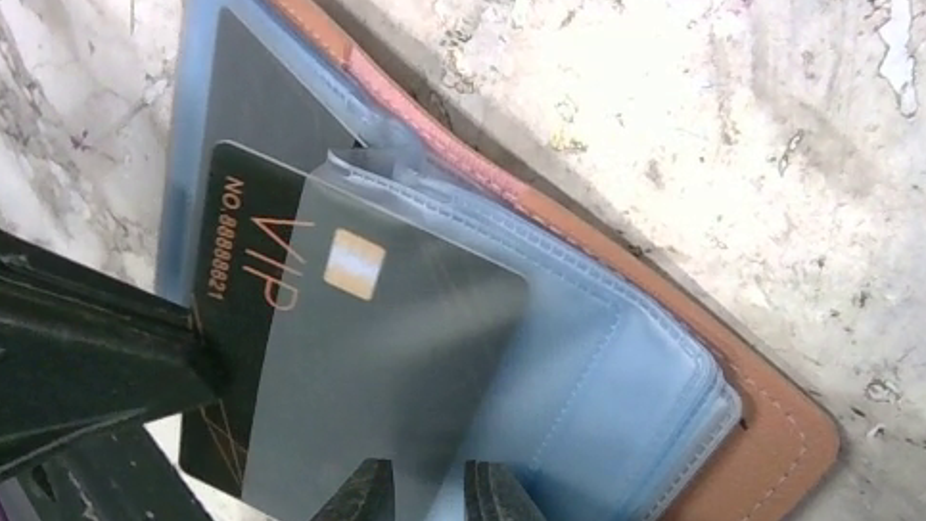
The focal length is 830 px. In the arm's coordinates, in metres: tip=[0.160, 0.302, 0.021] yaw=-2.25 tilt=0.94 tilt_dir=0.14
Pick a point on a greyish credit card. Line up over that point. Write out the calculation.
Greyish credit card: pixel (392, 330)
Where the gripper would land: (451, 468)
Gap right in the picture ≈ -0.006 m
Gap up in the picture ≈ 0.026 m
Picture right, in the arm's axes = (cos(yaw), sin(yaw)) = (cos(-2.25), sin(-2.25)) = (-0.628, -0.778)
Picture up, in the arm's axes = (-sin(yaw), cos(yaw)) = (0.778, -0.628)
Move = gap right * picture right + gap up * picture up = -0.006 * (-0.628, -0.778) + 0.026 * (0.778, -0.628) = (0.024, -0.012) m
Target = tip + move = (0.160, 0.302) + (0.024, -0.012) = (0.184, 0.290) m
Length of the move = sqrt(0.024^2 + (-0.012)^2) = 0.027 m
Already lined up (within 0.02 m)? 0.027 >= 0.02, so no
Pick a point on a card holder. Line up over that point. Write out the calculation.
Card holder: pixel (727, 483)
Where the gripper would land: (451, 468)
Gap right in the picture ≈ 0.051 m
Gap up in the picture ≈ 0.010 m
Picture right, in the arm's axes = (cos(yaw), sin(yaw)) = (cos(-2.25), sin(-2.25)) = (-0.628, -0.778)
Picture up, in the arm's axes = (-sin(yaw), cos(yaw)) = (0.778, -0.628)
Move = gap right * picture right + gap up * picture up = 0.051 * (-0.628, -0.778) + 0.010 * (0.778, -0.628) = (-0.024, -0.046) m
Target = tip + move = (0.160, 0.302) + (-0.024, -0.046) = (0.136, 0.256) m
Length of the move = sqrt((-0.024)^2 + (-0.046)^2) = 0.052 m
Already lined up (within 0.02 m)? 0.052 >= 0.02, so no
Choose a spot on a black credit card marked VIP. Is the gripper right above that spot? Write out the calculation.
Black credit card marked VIP: pixel (248, 292)
Where the gripper would land: (451, 468)
Gap right in the picture ≈ -0.029 m
Gap up in the picture ≈ 0.032 m
Picture right, in the arm's axes = (cos(yaw), sin(yaw)) = (cos(-2.25), sin(-2.25)) = (-0.628, -0.778)
Picture up, in the arm's axes = (-sin(yaw), cos(yaw)) = (0.778, -0.628)
Move = gap right * picture right + gap up * picture up = -0.029 * (-0.628, -0.778) + 0.032 * (0.778, -0.628) = (0.043, 0.002) m
Target = tip + move = (0.160, 0.302) + (0.043, 0.002) = (0.203, 0.304) m
Length of the move = sqrt(0.043^2 + 0.002^2) = 0.043 m
Lined up (within 0.02 m)? 0.043 >= 0.02, so no
